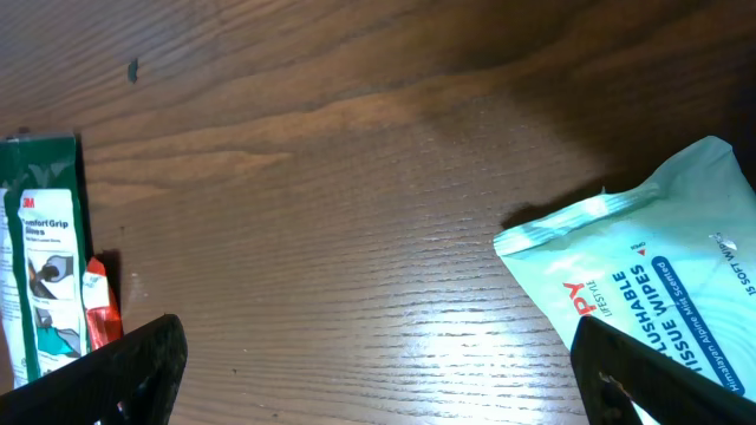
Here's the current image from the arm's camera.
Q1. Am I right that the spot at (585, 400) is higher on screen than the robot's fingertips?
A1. No.

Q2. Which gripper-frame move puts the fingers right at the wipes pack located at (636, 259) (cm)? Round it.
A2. The move is 9 cm right, 0 cm up and 4 cm forward.

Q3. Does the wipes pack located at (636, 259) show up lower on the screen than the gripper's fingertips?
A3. No.

